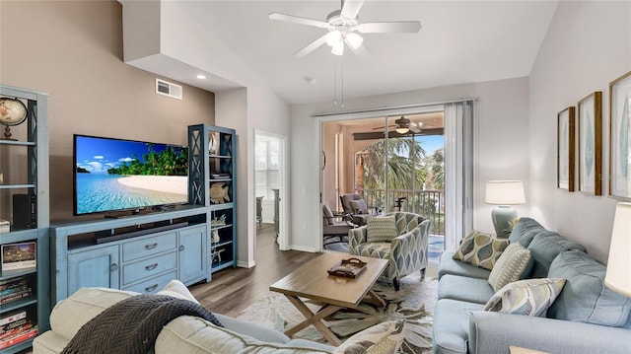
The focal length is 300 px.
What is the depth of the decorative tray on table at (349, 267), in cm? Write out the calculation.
Opposite edges: (327, 272), (366, 263)
Real size ≈ 36.0 cm
Size in the image = sqrt((366 - 327)^2 + (272 - 263)^2) = 40 px
Depth = focal length * real size / size in the image = 300 * 36.0 / 40 = 270.0 cm
